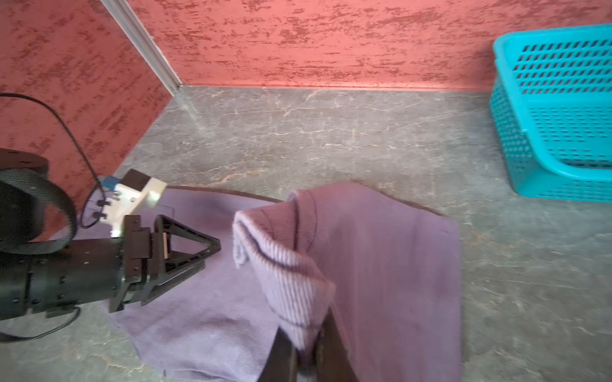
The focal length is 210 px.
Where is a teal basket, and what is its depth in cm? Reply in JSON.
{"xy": [556, 109], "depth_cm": 37.5}
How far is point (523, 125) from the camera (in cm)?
25.9
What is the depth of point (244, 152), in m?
0.48
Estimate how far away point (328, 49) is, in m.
0.48
